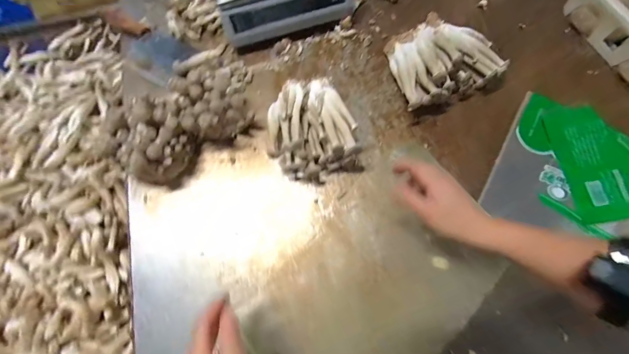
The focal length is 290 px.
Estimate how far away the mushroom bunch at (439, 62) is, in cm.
54.1
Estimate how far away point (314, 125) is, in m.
0.466
